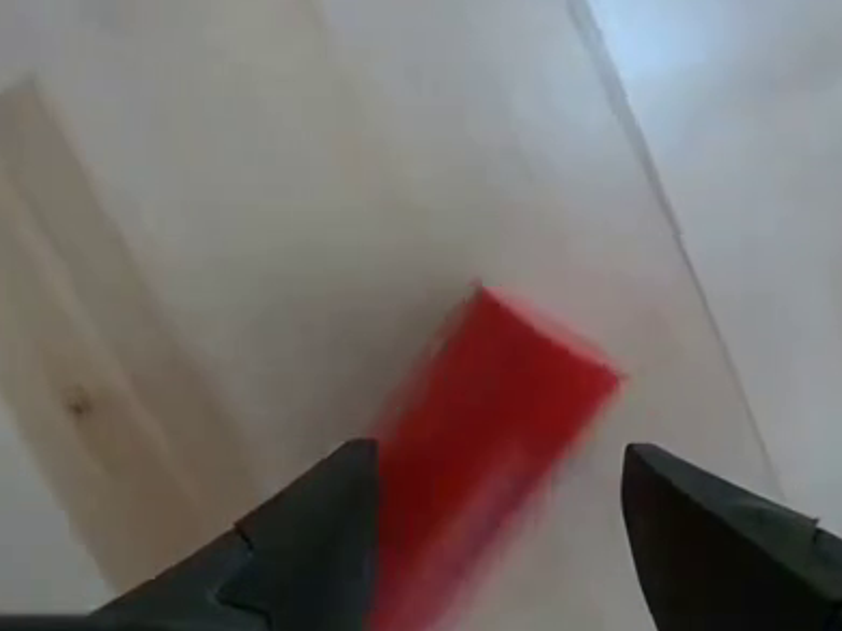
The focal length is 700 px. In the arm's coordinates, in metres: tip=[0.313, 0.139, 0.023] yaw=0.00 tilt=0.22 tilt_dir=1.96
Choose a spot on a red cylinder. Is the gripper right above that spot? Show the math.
Red cylinder: pixel (483, 487)
Going straight down, the gripper lands at: (513, 463)
Error right in the image ~ -0.005 m
Error up in the image ~ -0.005 m
Image right, in the arm's axes = (cos(yaw), sin(yaw)) = (cos(0.00), sin(0.00)) = (1.000, 0.000)
Image up, in the arm's axes = (-sin(yaw), cos(yaw)) = (0.000, 1.000)
Move = error right * image right + error up * image up = -0.005 * (1.000, 0.000) + (-0.005) * (0.000, 1.000) = (-0.005, -0.005) m
New position = tip + move = (0.313, 0.139) + (-0.005, -0.005) = (0.308, 0.134) m
Length of the move = sqrt((-0.005)**2 + (-0.005)**2) = 0.007 m
Lined up (within 0.02 m)? 0.007 < 0.02, so yes
